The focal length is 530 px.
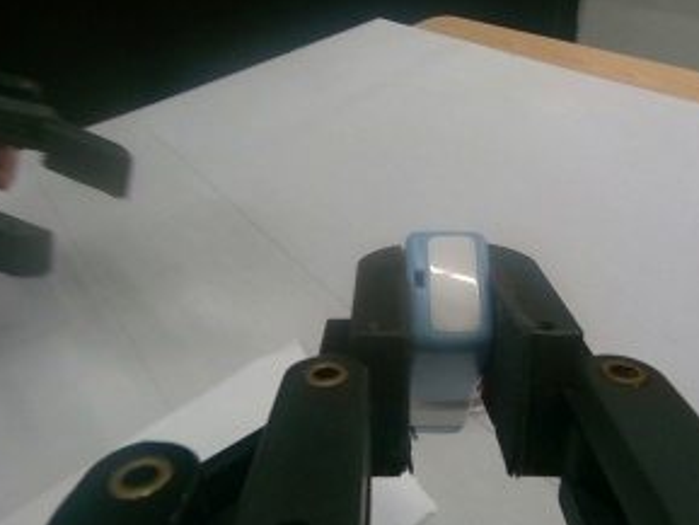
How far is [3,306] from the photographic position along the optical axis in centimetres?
31.2

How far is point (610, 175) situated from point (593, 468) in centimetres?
28.7

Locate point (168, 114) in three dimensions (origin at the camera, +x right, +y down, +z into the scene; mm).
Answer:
(-159, -131, 479)

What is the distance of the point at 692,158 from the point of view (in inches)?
12.03

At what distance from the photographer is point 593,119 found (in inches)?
14.14

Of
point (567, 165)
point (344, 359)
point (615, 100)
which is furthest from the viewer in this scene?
point (615, 100)

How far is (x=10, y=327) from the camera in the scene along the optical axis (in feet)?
0.974

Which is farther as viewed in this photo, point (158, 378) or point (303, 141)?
point (303, 141)

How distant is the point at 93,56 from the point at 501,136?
52.0cm

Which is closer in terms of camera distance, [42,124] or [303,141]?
[42,124]

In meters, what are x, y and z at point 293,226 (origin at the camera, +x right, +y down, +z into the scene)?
(-0.033, -0.022, 0.324)

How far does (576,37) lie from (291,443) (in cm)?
187.9

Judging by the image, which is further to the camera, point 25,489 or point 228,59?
point 228,59

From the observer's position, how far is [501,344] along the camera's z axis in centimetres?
8.1

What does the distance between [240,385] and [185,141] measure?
26.1 centimetres

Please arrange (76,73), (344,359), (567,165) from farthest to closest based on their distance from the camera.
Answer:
(76,73), (567,165), (344,359)

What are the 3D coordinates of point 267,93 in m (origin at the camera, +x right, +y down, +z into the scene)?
(-0.074, -0.154, 0.484)

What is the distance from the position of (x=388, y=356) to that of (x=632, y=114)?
1.192 ft

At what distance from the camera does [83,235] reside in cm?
35.4

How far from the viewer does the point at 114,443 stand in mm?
228

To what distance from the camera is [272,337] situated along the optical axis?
0.258m

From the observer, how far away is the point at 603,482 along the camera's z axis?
6.2cm

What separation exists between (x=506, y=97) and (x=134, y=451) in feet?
1.328
